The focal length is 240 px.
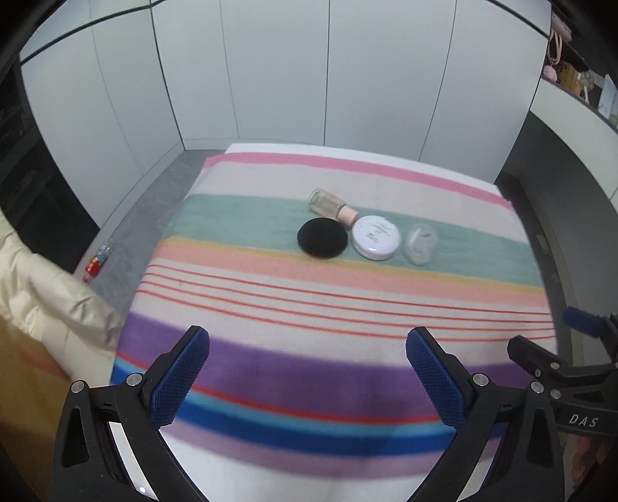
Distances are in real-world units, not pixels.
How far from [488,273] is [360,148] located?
3.164 feet

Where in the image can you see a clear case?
(420, 243)

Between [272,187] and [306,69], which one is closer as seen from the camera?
[272,187]

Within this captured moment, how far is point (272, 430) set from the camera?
0.530ft

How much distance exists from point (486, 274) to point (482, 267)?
1.2 cm

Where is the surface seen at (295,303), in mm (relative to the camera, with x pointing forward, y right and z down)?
(228, -12, 41)

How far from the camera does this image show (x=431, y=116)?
77.9 cm

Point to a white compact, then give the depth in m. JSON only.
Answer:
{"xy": [376, 236], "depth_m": 0.254}

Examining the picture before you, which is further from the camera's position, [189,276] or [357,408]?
[189,276]

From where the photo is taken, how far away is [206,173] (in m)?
0.357

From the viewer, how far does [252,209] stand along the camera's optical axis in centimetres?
29.8

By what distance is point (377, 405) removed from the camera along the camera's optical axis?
17.3 centimetres

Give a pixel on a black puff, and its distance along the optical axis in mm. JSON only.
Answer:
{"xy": [321, 242], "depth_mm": 258}

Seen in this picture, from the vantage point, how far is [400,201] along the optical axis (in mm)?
311

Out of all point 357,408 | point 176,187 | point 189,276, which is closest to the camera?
point 357,408

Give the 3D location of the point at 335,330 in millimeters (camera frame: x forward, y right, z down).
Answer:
(213, 26, 65)

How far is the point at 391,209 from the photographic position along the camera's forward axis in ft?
0.987

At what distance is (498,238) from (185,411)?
457mm

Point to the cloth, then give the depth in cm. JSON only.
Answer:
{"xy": [348, 309], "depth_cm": 22.5}

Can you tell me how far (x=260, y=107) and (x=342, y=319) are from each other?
3.667 feet

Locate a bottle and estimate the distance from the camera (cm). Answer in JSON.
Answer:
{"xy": [332, 206], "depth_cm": 27.4}

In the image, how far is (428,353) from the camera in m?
0.084
